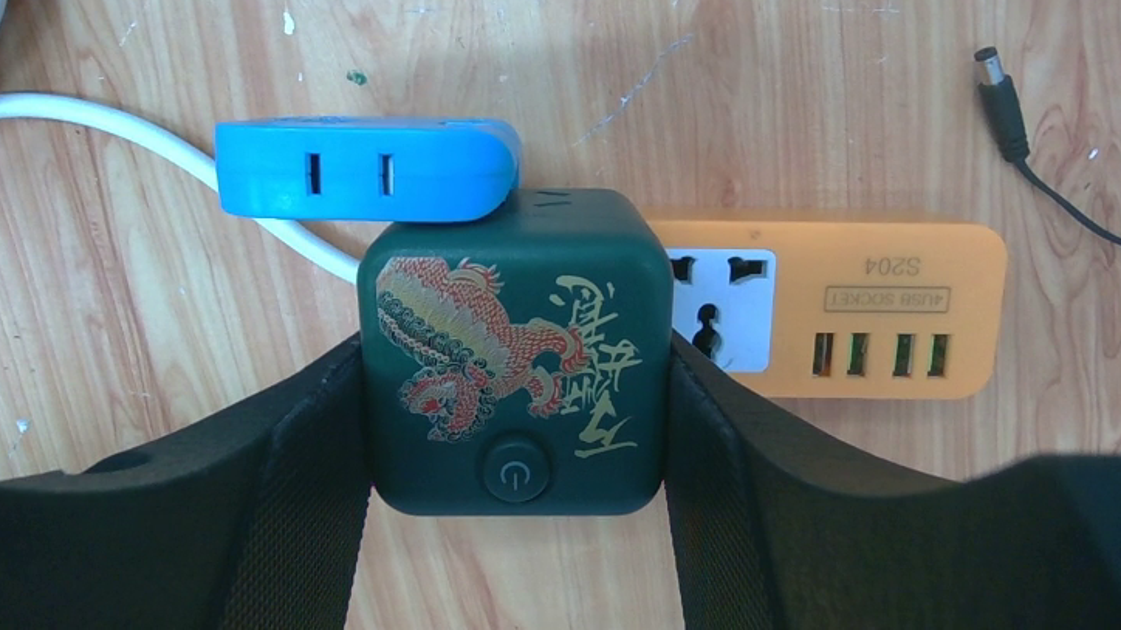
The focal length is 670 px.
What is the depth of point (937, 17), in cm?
19.1
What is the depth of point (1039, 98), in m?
0.19
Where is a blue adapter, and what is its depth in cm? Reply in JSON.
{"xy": [367, 169], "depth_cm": 11.9}
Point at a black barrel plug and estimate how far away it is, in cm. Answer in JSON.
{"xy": [1001, 90], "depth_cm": 18.4}
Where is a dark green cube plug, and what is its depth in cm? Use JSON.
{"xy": [513, 353], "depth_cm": 11.9}
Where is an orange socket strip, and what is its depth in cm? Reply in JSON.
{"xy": [857, 307], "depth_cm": 17.8}
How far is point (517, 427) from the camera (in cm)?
12.0
